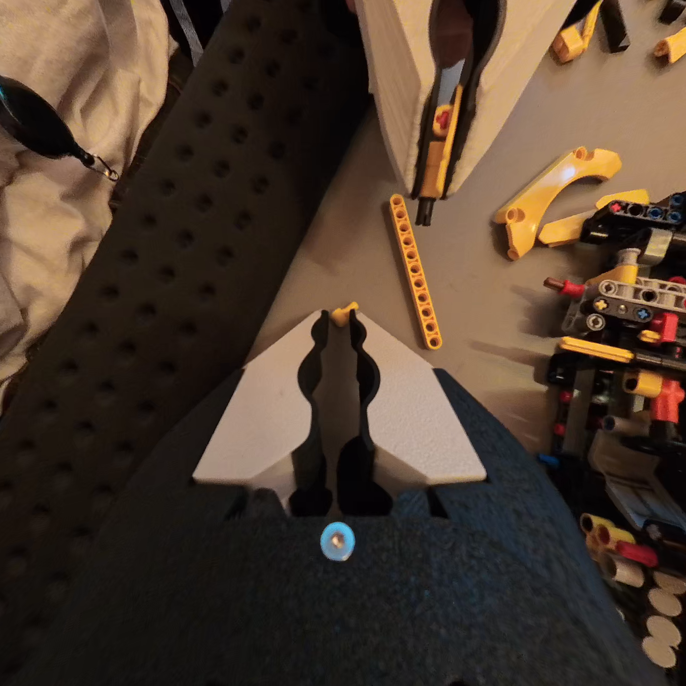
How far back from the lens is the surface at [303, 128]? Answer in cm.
The depth is 15.5 cm.
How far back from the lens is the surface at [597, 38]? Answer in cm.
The depth is 16.8 cm.
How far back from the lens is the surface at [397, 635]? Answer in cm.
The depth is 4.0 cm.
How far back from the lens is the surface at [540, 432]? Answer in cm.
The depth is 14.4 cm.
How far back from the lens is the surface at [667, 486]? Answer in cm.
The depth is 11.5 cm.
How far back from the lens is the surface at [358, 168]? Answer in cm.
The depth is 17.1 cm.
